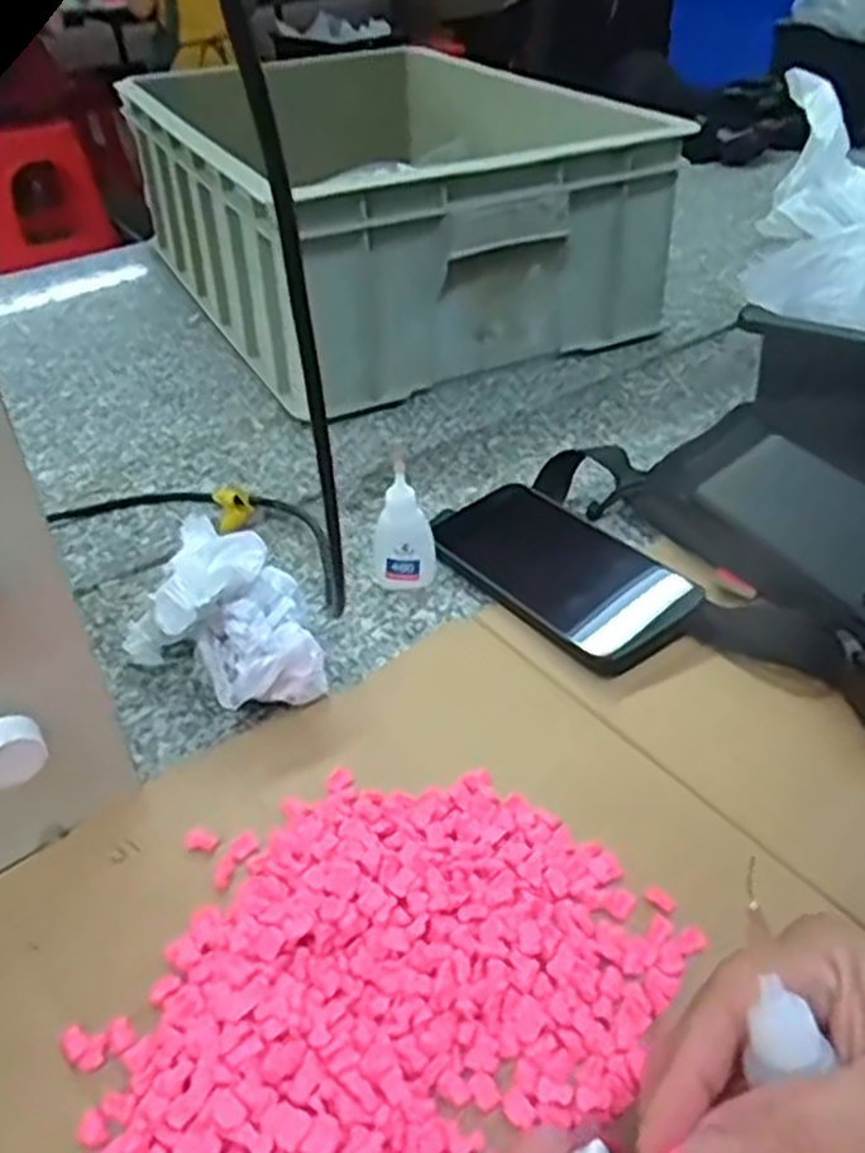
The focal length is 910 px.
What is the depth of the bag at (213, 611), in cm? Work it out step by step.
Opposite edges: (149, 597), (328, 686)
True span ~ 10.0 cm
Span in pixels = sqrt((328 - 149)**2 + (686 - 597)**2) = 200 px
Distance from the camera = focal length * true span / span in pixels = 910 * 10.0 / 200 = 45.5 cm
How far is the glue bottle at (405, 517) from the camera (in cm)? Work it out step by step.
Opposite edges: (399, 457), (399, 590)
True span ~ 7.5 cm
Span in pixels = 590 - 457 = 133 px
Distance from the camera = focal length * true span / span in pixels = 910 * 7.5 / 133 = 51.3 cm
